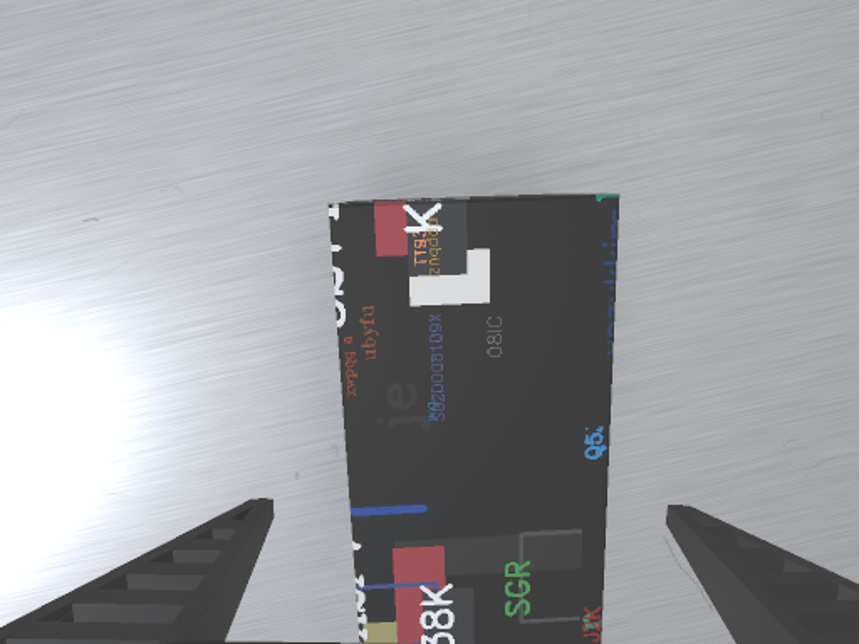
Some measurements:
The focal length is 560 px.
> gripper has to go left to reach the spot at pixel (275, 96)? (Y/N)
Y
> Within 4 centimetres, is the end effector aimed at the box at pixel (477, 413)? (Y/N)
Y
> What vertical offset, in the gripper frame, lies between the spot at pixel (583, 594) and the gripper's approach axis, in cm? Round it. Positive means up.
-3
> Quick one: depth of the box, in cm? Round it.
13
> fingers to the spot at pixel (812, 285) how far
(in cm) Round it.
16
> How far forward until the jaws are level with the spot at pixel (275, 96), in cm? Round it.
8
